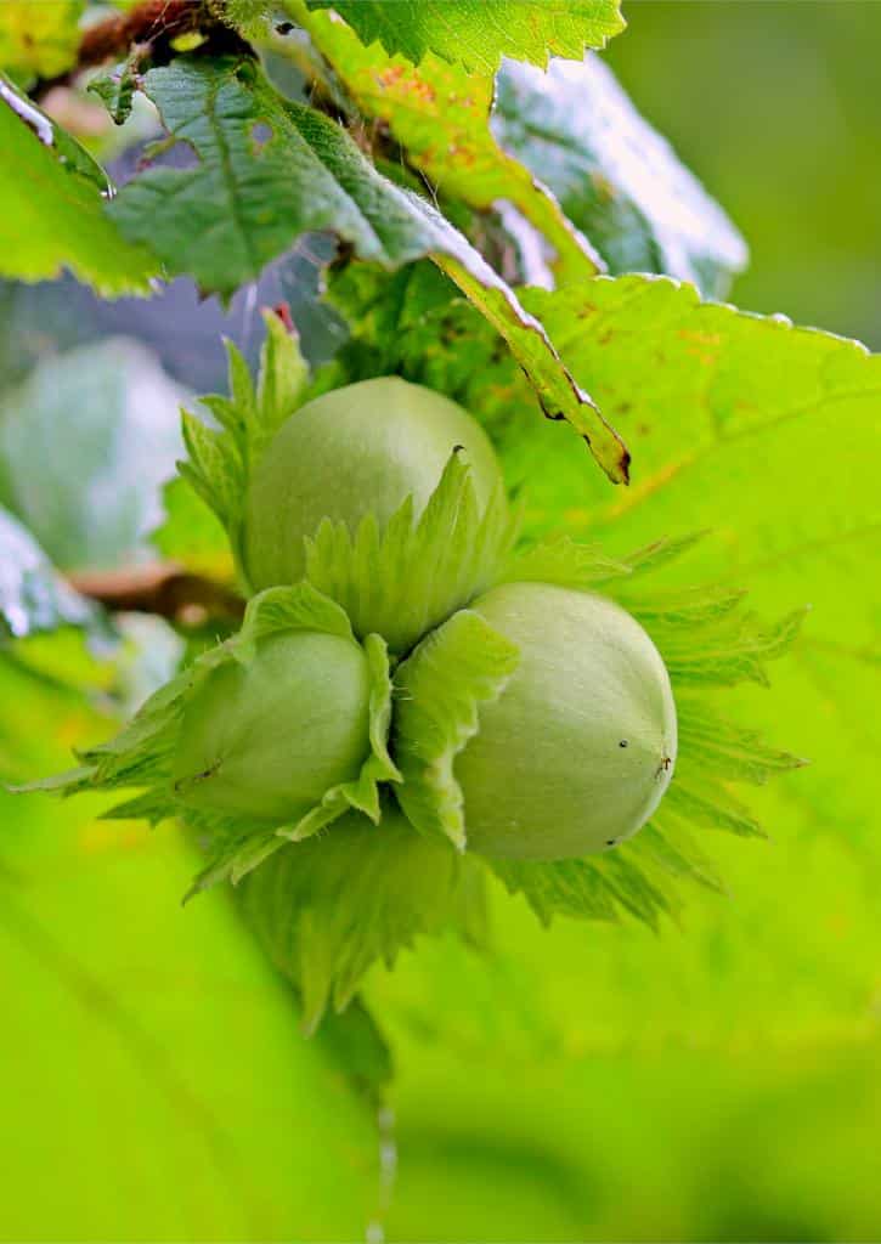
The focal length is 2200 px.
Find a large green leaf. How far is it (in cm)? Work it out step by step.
Location: (304, 192)
Opposite edges: (143, 88), (625, 450)
Apparent span = √((625 - 143)² + (450 - 88)²) = 603 px
Physical span ≈ 4.0 cm
Depth = focal length × physical span / apparent span = 2200 × 4.0 / 603 = 14.6 cm
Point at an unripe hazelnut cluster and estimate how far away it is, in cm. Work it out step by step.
Location: (320, 683)
Opposite edges: (246, 508), (641, 825)
Apparent span = √((641 - 246)² + (825 - 508)²) = 506 px
Physical span ≈ 3.5 cm
Depth = focal length × physical span / apparent span = 2200 × 3.5 / 506 = 15.2 cm
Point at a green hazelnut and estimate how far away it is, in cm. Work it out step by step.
Location: (566, 729)
Opposite edges: (549, 859), (586, 594)
Apparent span = √((586 - 549)² + (859 - 594)²) = 268 px
Physical span ≈ 1.8 cm
Depth = focal length × physical span / apparent span = 2200 × 1.8 / 268 = 14.8 cm
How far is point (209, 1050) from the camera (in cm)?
22.2
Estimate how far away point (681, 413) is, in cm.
18.1
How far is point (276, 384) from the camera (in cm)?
17.3
